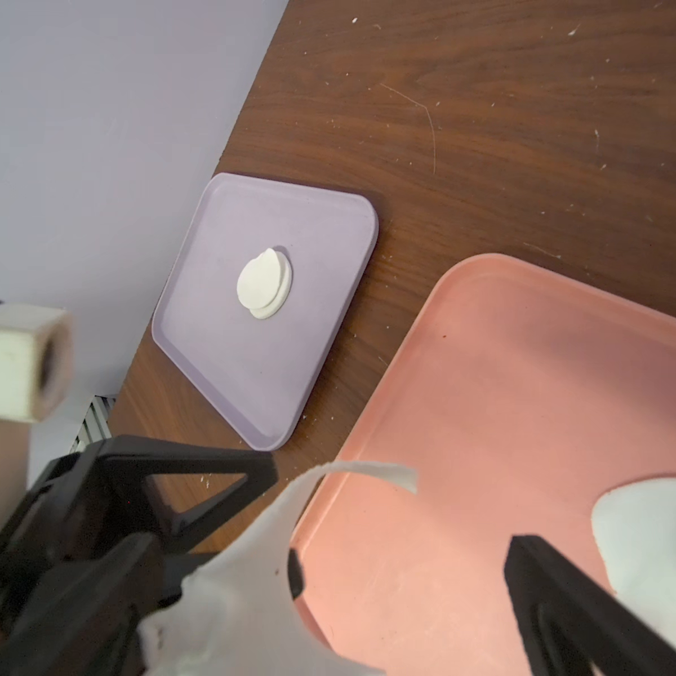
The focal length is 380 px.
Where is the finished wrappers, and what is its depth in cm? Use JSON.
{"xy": [262, 283], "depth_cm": 38.6}
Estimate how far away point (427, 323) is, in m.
0.27
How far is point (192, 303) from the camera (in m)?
0.48
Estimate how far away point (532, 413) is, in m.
0.21
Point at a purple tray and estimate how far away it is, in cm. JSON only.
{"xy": [226, 362], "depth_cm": 40.6}
